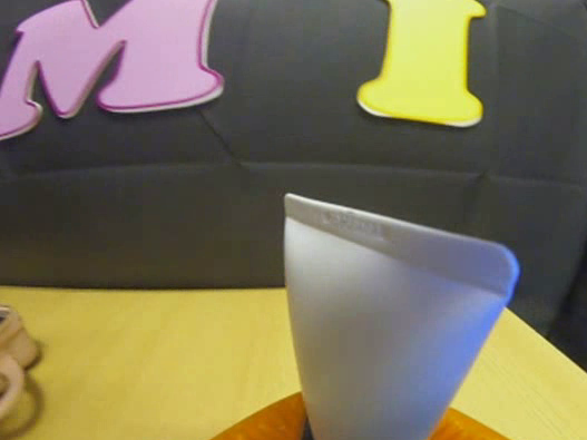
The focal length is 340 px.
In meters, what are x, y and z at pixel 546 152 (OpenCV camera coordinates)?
(0.389, -0.148, 0.416)

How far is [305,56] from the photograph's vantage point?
366 millimetres

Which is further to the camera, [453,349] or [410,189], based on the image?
[410,189]

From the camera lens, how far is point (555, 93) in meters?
0.381

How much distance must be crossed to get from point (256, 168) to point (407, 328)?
382mm

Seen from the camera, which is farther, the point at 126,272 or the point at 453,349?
the point at 126,272

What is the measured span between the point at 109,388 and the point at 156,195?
27.7 cm

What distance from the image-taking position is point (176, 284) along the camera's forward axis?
478mm

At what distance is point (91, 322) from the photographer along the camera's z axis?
364 millimetres

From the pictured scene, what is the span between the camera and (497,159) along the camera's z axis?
1.378ft

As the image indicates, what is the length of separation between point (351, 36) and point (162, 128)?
26.6 cm

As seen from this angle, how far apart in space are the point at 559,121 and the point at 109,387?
72.5 cm

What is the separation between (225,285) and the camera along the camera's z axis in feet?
1.569

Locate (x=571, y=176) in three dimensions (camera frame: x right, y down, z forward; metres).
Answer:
(0.466, -0.115, 0.428)

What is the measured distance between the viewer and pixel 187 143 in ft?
1.310

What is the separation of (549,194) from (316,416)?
565 mm

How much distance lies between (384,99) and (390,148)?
0.075 metres

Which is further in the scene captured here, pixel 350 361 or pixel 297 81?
pixel 297 81

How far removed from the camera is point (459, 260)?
50 millimetres

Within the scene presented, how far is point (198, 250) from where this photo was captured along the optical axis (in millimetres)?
460

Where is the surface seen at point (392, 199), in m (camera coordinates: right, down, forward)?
(0.131, -0.033, 0.440)
